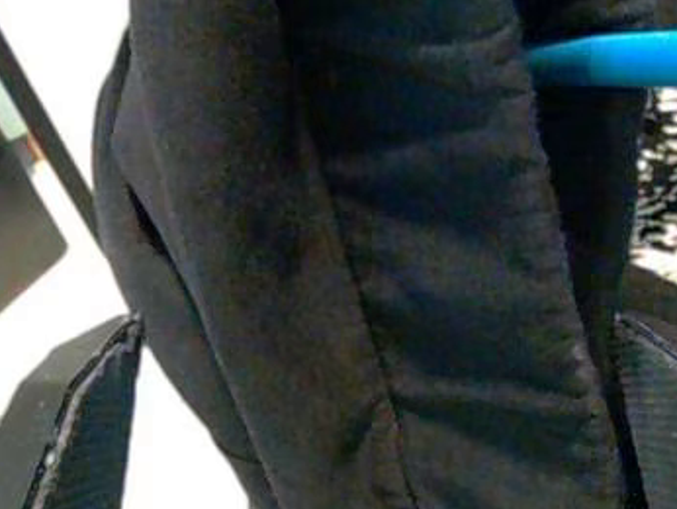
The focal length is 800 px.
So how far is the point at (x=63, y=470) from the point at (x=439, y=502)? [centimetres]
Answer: Looks like 7.1 cm.
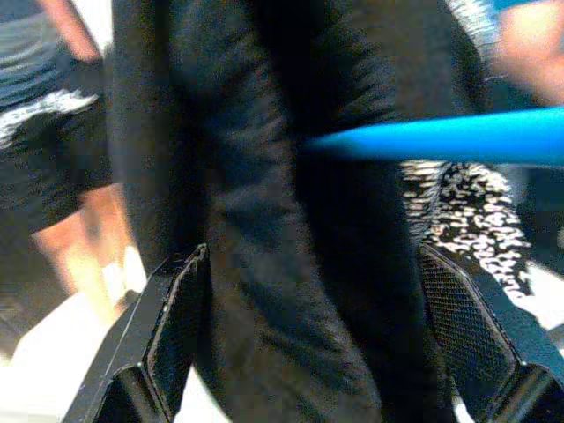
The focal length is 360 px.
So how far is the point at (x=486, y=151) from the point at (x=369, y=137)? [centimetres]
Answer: Looks like 2.5 cm.
